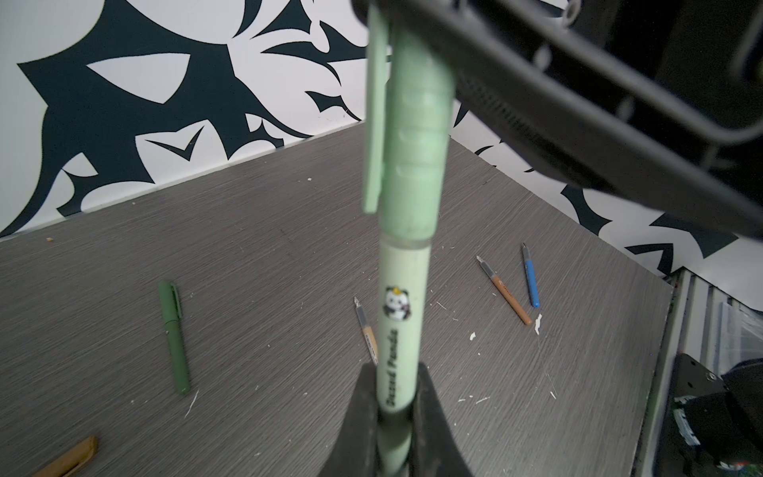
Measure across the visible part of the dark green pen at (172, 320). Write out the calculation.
Physical size ≈ 13.6 cm
Endpoints: (166, 280), (184, 395)
Apparent size = √((184 − 166)² + (395 − 280)²) = 116 px
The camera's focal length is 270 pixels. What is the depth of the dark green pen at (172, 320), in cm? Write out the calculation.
Distance from the camera = focal length × physical size / apparent size = 270 × 13.6 / 116 = 31.7 cm
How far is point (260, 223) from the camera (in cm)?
43.7
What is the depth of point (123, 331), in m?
0.31
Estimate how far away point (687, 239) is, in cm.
50.9
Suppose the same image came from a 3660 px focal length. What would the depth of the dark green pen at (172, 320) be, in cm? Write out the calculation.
Distance from the camera = focal length × physical size / apparent size = 3660 × 13.6 / 116 = 429.1 cm
